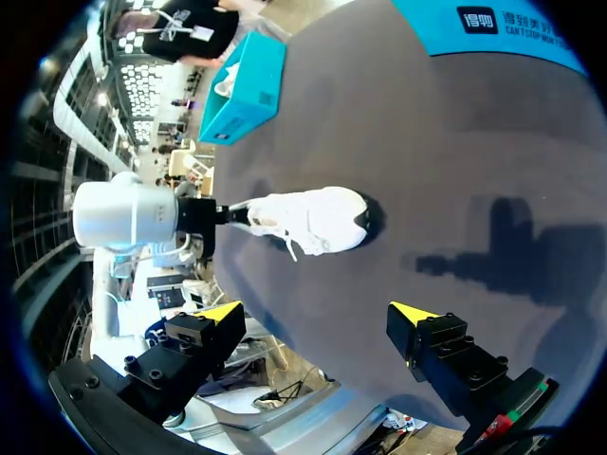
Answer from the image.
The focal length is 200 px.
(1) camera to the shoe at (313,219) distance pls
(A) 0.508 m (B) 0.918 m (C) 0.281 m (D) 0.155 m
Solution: (C)
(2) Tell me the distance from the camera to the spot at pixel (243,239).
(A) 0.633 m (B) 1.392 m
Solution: (A)
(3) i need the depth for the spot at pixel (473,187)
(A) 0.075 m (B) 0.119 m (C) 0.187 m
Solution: (C)
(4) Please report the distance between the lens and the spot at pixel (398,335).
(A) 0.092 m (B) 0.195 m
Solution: (A)
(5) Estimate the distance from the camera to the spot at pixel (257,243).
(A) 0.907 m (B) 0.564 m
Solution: (B)
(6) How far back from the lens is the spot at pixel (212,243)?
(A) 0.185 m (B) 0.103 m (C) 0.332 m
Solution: (C)
